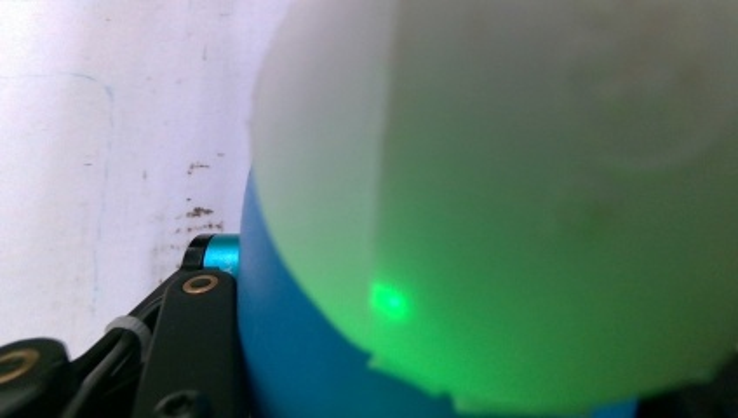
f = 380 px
The distance between the lens and the surface at (115, 126) is 26.4 cm.
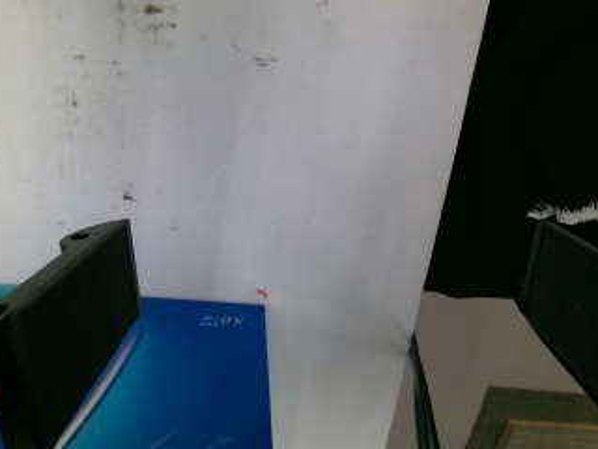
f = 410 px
The distance between the lens and the surface at (187, 25) is 28.0 cm.
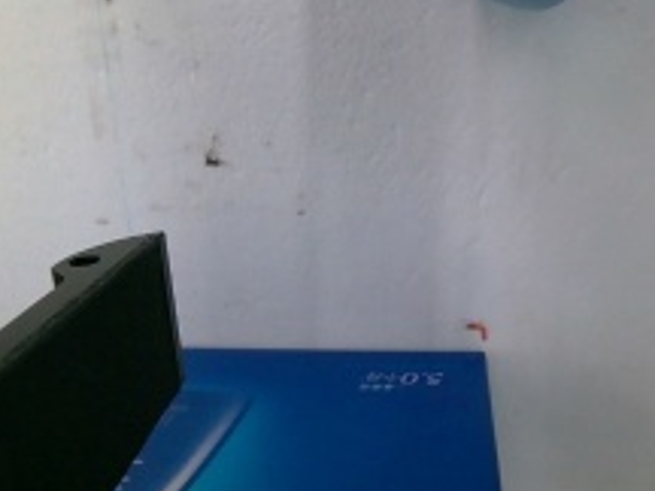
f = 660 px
The distance between the lens and the surface at (374, 459) is 21.3 cm.
